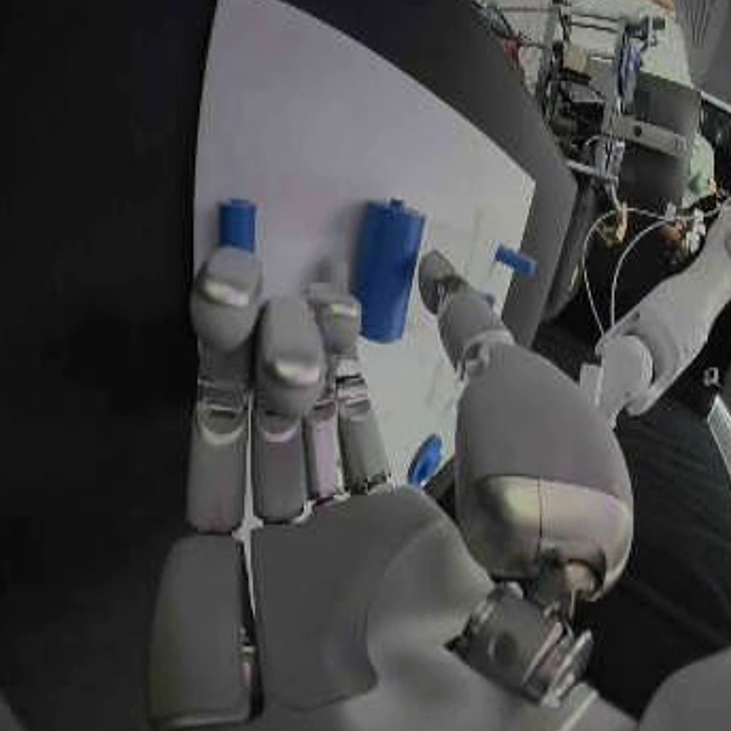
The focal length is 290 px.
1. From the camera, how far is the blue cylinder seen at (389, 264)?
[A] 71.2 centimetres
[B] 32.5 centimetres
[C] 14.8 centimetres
C
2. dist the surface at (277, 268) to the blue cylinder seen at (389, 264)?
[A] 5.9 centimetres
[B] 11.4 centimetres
A
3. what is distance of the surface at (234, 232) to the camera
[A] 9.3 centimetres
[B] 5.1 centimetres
A
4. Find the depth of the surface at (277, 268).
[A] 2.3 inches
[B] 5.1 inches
B
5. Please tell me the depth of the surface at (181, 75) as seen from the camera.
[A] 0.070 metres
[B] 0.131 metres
A
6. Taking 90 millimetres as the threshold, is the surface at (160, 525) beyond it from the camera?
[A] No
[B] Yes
B
